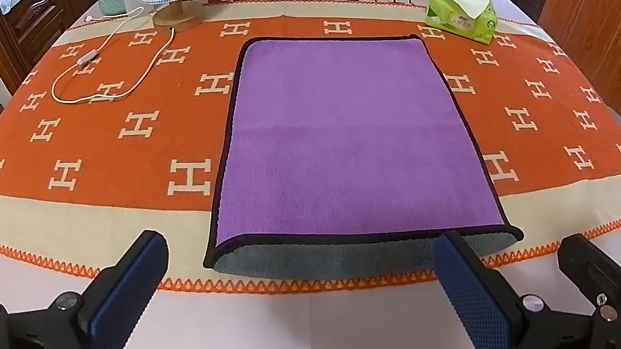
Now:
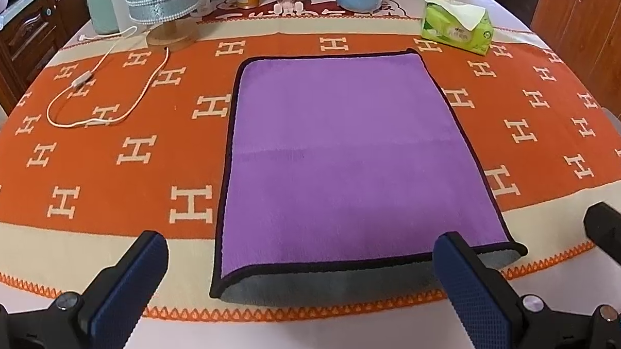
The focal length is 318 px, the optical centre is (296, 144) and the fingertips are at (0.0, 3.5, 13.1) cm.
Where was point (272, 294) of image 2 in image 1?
[266, 266]
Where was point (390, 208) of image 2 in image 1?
[388, 188]
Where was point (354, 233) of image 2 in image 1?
[351, 211]
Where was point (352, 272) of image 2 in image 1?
[346, 246]
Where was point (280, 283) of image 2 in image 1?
[274, 255]
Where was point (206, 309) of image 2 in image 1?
[199, 280]
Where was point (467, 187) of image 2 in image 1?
[467, 172]
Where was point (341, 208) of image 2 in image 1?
[340, 185]
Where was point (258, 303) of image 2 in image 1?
[251, 275]
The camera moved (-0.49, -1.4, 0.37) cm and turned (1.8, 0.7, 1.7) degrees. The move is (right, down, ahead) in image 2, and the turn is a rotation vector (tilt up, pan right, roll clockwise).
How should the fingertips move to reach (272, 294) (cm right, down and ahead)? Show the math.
In image 1: (266, 266)
Lens distortion: too large to triangulate
Depth ≈ 22.9 cm
Right of the camera ≈ -1.9 cm
Down from the camera ≈ 11.8 cm
Offset = (right, down, depth) - fingertips = (-1.9, 11.8, 22.9) - (0.0, 3.5, 13.1) = (-1.9, 8.3, 9.8) cm
Would the fingertips close on that exact spot? no
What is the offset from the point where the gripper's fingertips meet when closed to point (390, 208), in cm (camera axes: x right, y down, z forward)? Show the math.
In image 1: (388, 188)
Lens distortion: too large to triangulate
Depth ≈ 29.9 cm
Right of the camera ≈ 9.3 cm
Down from the camera ≈ 6.3 cm
Offset = (right, down, depth) - fingertips = (9.3, 6.3, 29.9) - (0.0, 3.5, 13.1) = (9.3, 2.8, 16.8) cm
Would the fingertips close on that exact spot? no
